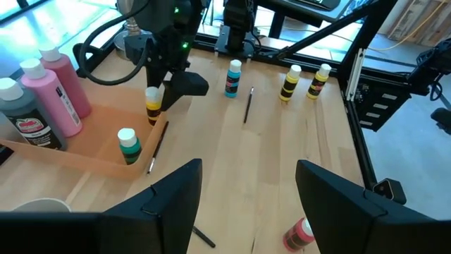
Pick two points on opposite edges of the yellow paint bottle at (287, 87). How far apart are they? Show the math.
True size ≈ 10.2 cm
Endpoints: (282, 100), (298, 65)
Size in the image = √((298 - 282)² + (100 - 65)²) = 38 px
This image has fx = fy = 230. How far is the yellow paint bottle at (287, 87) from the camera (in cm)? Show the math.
Distance from the camera = focal length × true size / size in the image = 230 × 10.2 / 38 = 61.7 cm
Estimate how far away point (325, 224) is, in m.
0.080
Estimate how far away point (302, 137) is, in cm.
55.9
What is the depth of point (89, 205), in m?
0.392
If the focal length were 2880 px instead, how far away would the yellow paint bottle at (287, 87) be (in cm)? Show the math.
Distance from the camera = focal length × true size / size in the image = 2880 × 10.2 / 38 = 773.1 cm
